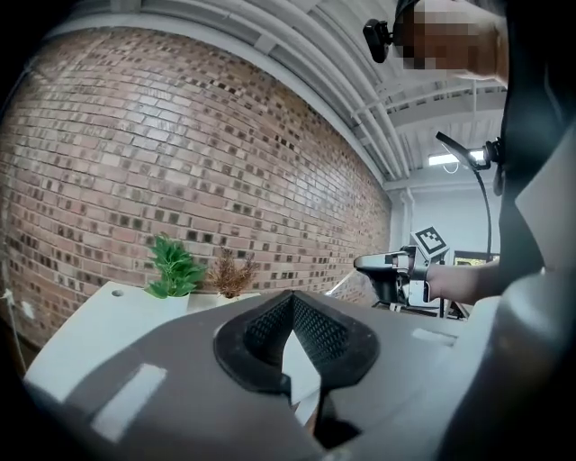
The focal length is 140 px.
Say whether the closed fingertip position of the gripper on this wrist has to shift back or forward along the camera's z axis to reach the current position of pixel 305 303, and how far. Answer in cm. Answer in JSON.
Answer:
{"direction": "back", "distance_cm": 2.4}

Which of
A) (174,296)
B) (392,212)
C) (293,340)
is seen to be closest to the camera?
(174,296)

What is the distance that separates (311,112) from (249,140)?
782mm

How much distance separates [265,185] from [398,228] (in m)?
3.236

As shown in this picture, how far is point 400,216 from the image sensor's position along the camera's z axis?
265.4cm

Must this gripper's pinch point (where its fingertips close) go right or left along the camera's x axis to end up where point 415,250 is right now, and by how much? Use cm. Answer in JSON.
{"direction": "right", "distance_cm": 22.9}

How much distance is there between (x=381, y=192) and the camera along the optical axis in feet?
7.262

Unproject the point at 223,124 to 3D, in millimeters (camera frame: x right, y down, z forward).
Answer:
(-367, -576, 601)

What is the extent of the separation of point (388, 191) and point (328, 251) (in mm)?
2319

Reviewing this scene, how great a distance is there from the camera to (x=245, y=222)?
720 mm

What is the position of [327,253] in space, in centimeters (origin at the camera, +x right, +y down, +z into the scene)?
(33.4, 22.4, 117.8)

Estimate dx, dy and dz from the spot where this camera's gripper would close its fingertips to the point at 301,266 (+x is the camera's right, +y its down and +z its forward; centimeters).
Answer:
(8.3, 22.9, 88.2)

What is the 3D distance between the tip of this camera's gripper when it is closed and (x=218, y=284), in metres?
0.479

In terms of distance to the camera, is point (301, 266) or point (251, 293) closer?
point (251, 293)

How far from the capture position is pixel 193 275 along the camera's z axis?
0.449 m

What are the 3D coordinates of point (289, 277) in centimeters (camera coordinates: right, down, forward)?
(-0.3, 34.8, 92.3)

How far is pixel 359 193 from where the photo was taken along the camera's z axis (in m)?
1.584

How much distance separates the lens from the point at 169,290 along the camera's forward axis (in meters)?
0.350

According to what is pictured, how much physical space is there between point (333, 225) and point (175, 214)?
1164mm

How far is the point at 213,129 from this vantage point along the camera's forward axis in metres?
0.573

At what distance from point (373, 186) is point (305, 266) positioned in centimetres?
178.9

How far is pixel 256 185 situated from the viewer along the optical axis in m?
0.750

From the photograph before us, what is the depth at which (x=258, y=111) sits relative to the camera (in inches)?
28.42

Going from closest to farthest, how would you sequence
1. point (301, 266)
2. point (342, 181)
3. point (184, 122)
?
1. point (184, 122)
2. point (301, 266)
3. point (342, 181)

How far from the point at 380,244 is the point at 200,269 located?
103.61 inches

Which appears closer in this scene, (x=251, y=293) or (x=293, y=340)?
(x=293, y=340)

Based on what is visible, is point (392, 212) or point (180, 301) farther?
point (392, 212)
